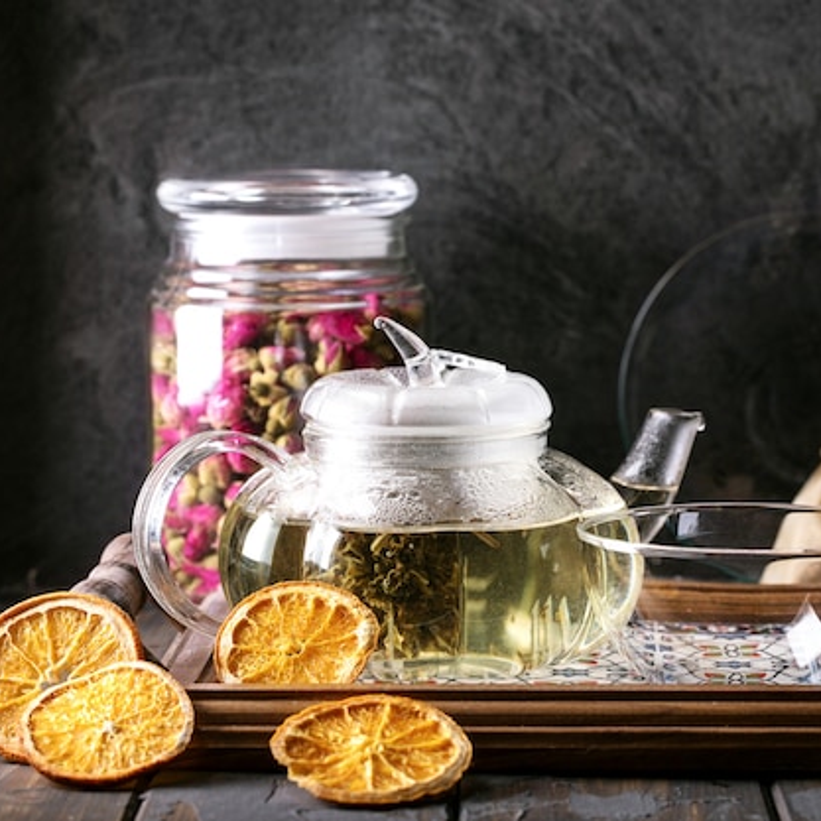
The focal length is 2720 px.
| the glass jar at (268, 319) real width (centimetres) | 9 |
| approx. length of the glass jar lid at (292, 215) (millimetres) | 89 |
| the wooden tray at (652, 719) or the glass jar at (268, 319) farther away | glass jar |
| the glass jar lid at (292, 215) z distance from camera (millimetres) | 1012 |
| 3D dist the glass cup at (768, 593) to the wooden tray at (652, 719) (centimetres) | 12 |
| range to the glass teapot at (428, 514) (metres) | 0.86 |
